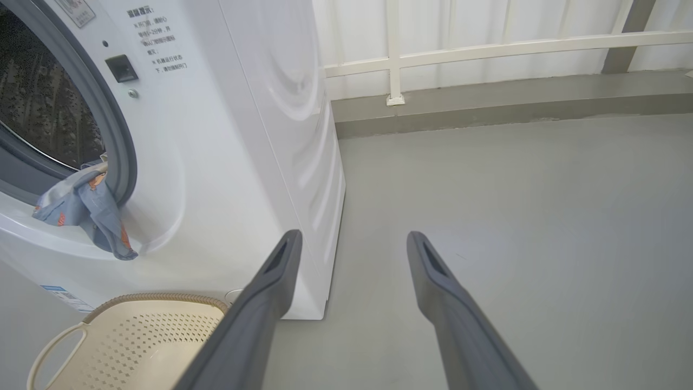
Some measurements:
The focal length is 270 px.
<question>How far back from the lens is the point at column 521, row 266?</question>
<answer>roughly 44.6 cm</answer>
<question>How far back from the lens is the white railing at pixel column 486, row 49?</question>
<answer>roughly 75.9 cm</answer>
<question>How far back from the lens is the point at column 103, row 106?</question>
<answer>roughly 23.7 cm</answer>
